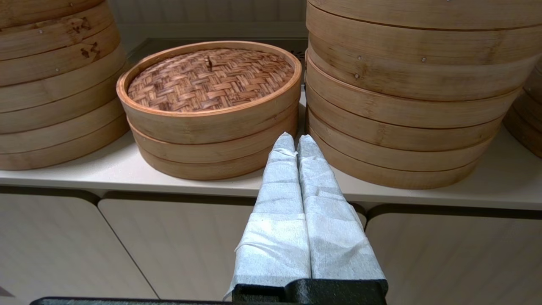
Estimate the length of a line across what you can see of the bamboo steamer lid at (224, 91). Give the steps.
Physical span ≈ 23.0 cm
Opposite edges: (122, 101), (299, 84)
Span in pixels = sqrt((299 - 122)^2 + (101 - 84)^2) = 178 px
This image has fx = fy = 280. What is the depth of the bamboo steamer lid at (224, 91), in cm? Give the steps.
Depth = focal length * physical span / span in pixels = 280 * 23.0 / 178 = 36.2 cm
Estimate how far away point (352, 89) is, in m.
0.30
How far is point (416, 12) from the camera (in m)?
0.23
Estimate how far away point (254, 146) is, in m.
0.36
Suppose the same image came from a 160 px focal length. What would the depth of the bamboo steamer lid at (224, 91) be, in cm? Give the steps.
Depth = focal length * physical span / span in pixels = 160 * 23.0 / 178 = 20.7 cm
